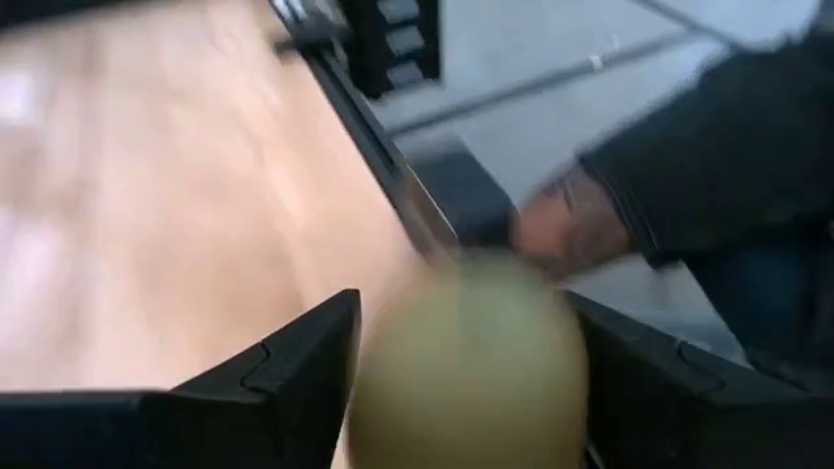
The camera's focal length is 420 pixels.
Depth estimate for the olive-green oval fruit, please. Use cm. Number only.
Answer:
7.7
